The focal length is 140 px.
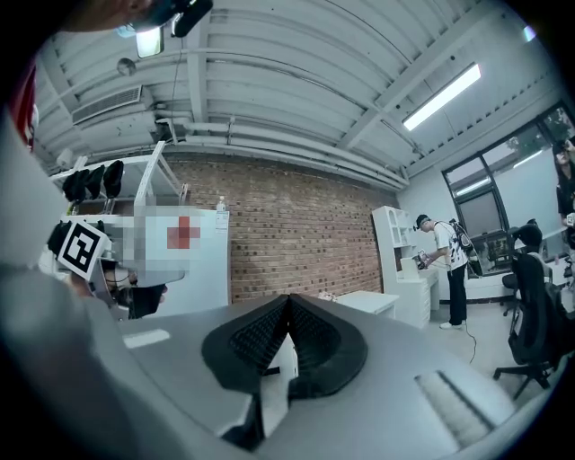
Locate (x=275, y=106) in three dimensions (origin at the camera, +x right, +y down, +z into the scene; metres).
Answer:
(-0.166, -1.412, 1.260)

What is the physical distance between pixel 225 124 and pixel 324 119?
1216mm

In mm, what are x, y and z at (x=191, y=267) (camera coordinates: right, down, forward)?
(-511, 206, 604)

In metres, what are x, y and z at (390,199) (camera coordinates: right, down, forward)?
(2.163, -0.620, 2.491)

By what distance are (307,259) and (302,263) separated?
0.084 meters

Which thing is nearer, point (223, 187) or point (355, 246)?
point (223, 187)

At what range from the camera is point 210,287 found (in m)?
0.611

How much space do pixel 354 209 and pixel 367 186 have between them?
0.735 metres

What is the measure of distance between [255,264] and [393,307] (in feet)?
4.898

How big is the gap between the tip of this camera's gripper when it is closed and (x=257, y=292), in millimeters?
1305

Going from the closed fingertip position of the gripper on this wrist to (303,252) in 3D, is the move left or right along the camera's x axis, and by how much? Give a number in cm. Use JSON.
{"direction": "right", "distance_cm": 16.0}

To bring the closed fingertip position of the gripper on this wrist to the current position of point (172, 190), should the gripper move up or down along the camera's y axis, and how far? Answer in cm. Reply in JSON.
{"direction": "up", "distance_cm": 40.5}

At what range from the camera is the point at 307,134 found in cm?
169.4

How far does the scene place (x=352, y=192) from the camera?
207.7 centimetres

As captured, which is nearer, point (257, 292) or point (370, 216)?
point (257, 292)

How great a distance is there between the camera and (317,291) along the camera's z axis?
1440mm

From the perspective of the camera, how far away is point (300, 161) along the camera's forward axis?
1.819 meters

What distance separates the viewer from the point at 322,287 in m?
1.472

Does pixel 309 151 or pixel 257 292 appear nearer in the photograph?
pixel 257 292

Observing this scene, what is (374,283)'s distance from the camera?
175.5 centimetres

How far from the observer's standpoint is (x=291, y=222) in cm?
155.7

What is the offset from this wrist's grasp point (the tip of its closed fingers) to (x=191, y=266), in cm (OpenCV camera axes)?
(-50.4, 14.9, 49.8)

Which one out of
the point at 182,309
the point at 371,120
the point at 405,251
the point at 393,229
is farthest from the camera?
the point at 405,251

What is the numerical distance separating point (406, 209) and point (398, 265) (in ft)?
4.237

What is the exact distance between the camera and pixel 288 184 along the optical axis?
1.685m

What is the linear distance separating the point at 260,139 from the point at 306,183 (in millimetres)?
814

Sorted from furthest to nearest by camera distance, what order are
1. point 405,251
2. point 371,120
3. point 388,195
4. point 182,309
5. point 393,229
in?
point 388,195 > point 405,251 > point 393,229 > point 371,120 > point 182,309
